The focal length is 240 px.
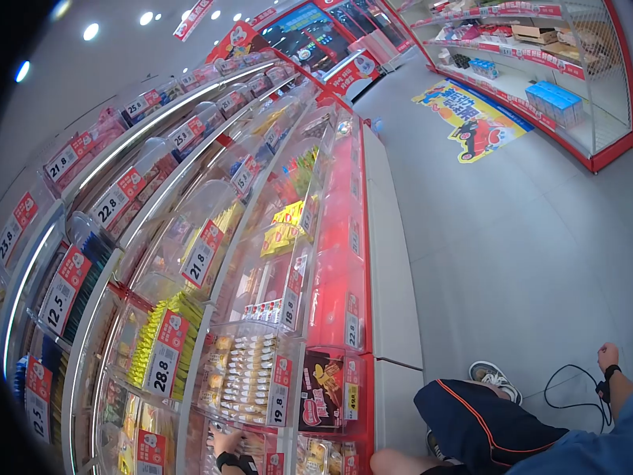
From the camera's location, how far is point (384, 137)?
6.752 feet

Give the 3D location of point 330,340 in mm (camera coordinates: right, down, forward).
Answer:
(41, 367, 818)

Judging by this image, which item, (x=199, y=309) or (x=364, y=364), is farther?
(x=364, y=364)

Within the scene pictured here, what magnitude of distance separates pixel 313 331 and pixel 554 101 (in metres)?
1.46

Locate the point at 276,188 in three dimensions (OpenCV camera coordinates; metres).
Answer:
(-0.192, -0.231, 1.129)

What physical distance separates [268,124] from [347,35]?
133.49 inches

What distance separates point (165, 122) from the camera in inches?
34.55

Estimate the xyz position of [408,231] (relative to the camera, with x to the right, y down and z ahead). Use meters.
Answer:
(0.501, -0.033, 1.263)

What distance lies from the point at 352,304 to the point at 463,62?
218.5cm

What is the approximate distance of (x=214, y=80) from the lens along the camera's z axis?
0.93 metres

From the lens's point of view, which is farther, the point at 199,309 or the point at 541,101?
the point at 541,101

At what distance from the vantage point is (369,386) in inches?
22.52

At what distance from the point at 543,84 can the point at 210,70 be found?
1.66 m

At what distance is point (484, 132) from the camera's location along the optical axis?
1133mm

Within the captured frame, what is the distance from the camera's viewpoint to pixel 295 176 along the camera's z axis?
3.618 ft

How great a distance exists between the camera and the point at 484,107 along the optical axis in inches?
47.47

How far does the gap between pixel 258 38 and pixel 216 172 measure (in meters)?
1.55

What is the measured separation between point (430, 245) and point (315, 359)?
0.82m

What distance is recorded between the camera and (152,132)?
0.82 meters

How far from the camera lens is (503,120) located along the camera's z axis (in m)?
1.03
